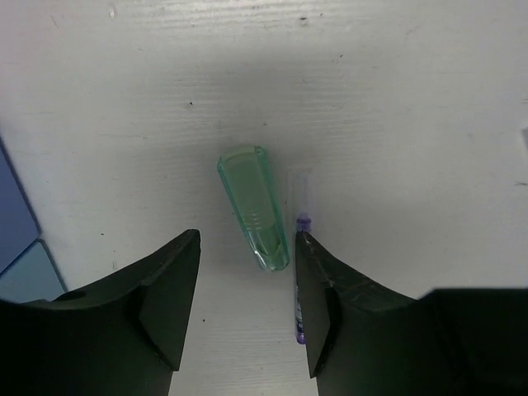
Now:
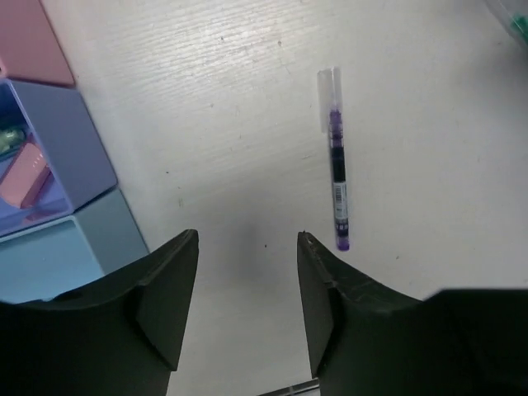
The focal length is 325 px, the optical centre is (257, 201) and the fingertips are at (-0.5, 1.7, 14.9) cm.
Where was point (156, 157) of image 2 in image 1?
[90, 216]
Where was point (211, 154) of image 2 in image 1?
[155, 227]
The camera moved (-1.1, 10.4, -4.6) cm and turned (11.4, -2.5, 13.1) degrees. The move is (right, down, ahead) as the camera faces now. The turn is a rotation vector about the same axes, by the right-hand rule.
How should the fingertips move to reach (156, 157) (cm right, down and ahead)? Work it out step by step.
Same point in image 1: (90, 216)
Lens distortion: small
With the camera's turn undone = (90, 216) rotated by (-11.4, 2.5, -13.1) degrees = (116, 318)
Shift in y = 318 - 157 = 161 px
Pixels from centre = 318 - 201 = 117 px
Depth = (focal length × move down - pixels from centre × move ahead) / shift = (325 × 10.4 - 117 × (-4.6)) / 161 = (3380 - (-538.2)) / 161 = 3918.2 / 161 = 24.3 cm
Right of the camera = (x - centre x) × depth / focal length = (156 - 257) × 24.3 / 325 = -7.6 cm
Down from the camera = (y - centre y) × depth / focal length = (157 - 201) × 24.3 / 325 = -3.3 cm
Offset = (right, down, depth) - fingertips = (-7.6, -3.3, 24.3) - (-0.5, 1.7, 14.9) = (-7.1, -5.0, 9.4) cm
If I closed now, would that point be between the fingertips? no
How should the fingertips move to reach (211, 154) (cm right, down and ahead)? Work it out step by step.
Same point in image 1: (155, 227)
Lens distortion: small
With the camera's turn undone = (155, 227) rotated by (-11.4, 2.5, -13.1) degrees = (183, 315)
Shift in y = 315 - 154 = 161 px
Pixels from centre = 315 - 201 = 114 px
Depth = (focal length × move down - pixels from centre × move ahead) / shift = (325 × 10.4 - 114 × (-4.6)) / 161 = (3380 - (-524.4)) / 161 = 3904.4 / 161 = 24.3 cm
Right of the camera = (x - centre x) × depth / focal length = (211 - 257) × 24.3 / 325 = -3.4 cm
Down from the camera = (y - centre y) × depth / focal length = (154 - 201) × 24.3 / 325 = -3.5 cm
Offset = (right, down, depth) - fingertips = (-3.4, -3.5, 24.3) - (-0.5, 1.7, 14.9) = (-2.9, -5.2, 9.4) cm
If I closed now, would that point be between the fingertips? no
